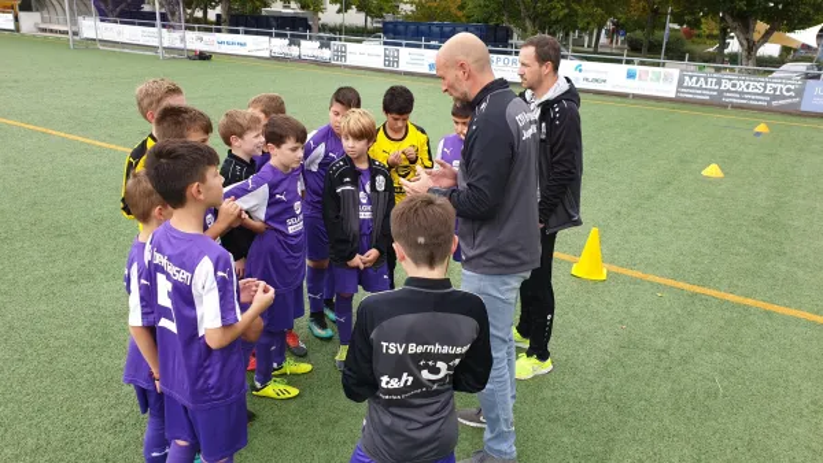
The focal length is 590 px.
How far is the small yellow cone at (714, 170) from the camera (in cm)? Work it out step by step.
Endpoints: (701, 172), (723, 172)
True span: about 34.6 cm
Apparent span = 723 - 701 = 22 px
Depth = focal length * true span / apparent span = 590 * 34.6 / 22 = 927.9 cm
